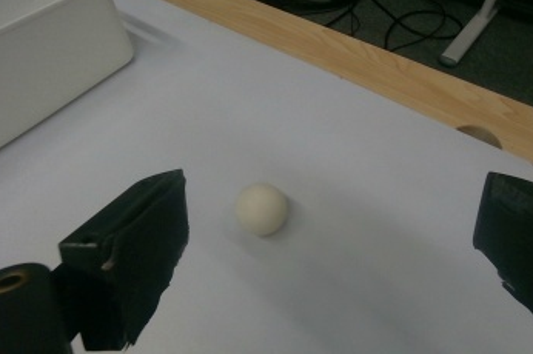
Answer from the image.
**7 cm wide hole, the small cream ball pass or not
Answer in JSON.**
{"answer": true}

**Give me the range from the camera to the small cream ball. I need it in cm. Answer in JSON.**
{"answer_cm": 24.4}

